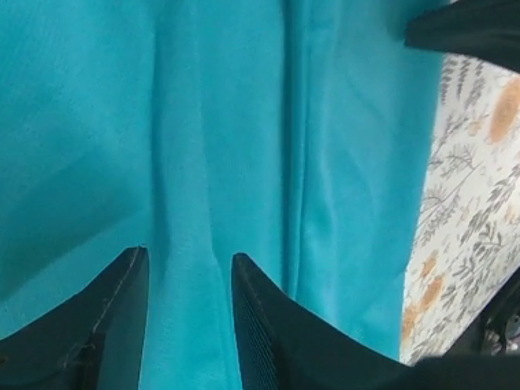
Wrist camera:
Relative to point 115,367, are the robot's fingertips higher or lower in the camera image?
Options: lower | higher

higher

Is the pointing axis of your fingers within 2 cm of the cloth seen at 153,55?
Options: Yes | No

No

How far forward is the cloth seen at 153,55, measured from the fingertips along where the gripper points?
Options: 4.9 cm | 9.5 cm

4.9 cm

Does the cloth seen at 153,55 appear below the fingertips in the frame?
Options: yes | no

no

